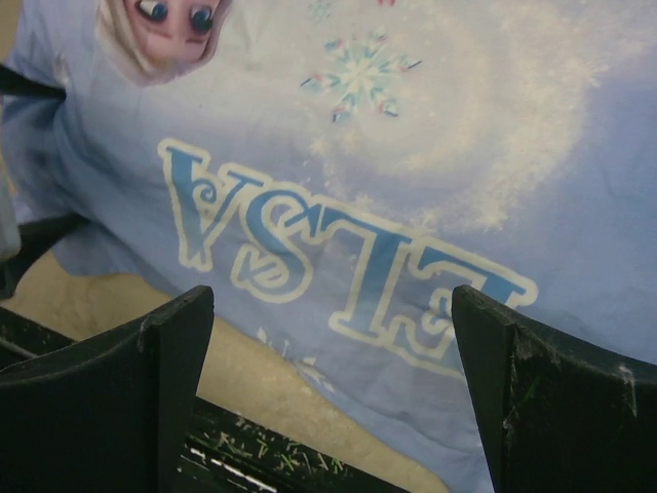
How far apart, point to point, are point x=609, y=248 and the lettering at pixel x=380, y=269? No need to be exact.
11 cm
Please compare point x=638, y=298 and point x=256, y=140 and say which is nearer to the camera.
point x=638, y=298
Please report the distance between the lens and the lettering at pixel x=380, y=269. No need to be exact.
23 cm
Checking: how far is point x=217, y=114 from my camera right now? No need to be exact.
24 cm
